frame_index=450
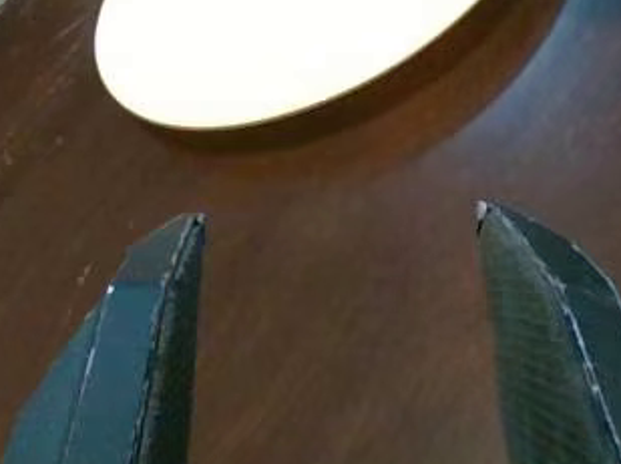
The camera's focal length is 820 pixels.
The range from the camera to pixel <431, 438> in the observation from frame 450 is 215mm.
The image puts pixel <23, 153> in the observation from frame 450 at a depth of 380mm.
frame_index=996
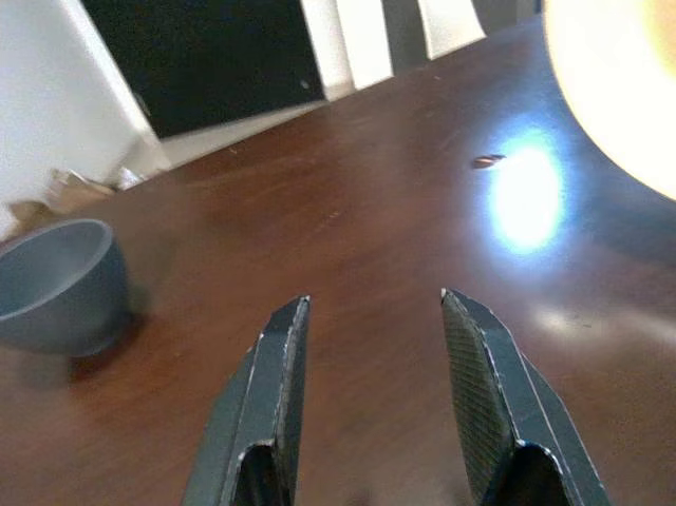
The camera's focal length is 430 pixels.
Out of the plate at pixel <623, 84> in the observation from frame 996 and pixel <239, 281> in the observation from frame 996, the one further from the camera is pixel <239, 281> in the observation from frame 996.
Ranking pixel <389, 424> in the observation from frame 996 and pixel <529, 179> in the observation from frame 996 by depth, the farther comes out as pixel <529, 179> in the observation from frame 996.
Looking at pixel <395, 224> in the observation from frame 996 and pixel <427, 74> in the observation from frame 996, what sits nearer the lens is pixel <395, 224> in the observation from frame 996.
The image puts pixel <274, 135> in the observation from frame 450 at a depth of 306mm.
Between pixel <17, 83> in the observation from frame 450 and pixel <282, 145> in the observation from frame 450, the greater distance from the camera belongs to pixel <17, 83> in the observation from frame 450.
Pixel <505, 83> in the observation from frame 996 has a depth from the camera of 460mm.
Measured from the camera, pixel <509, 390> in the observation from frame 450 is 100mm away.
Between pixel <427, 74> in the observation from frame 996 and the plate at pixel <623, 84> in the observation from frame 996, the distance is 351mm.
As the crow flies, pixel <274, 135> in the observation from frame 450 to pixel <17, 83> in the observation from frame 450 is 189mm.
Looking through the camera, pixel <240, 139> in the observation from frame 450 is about 314mm away.
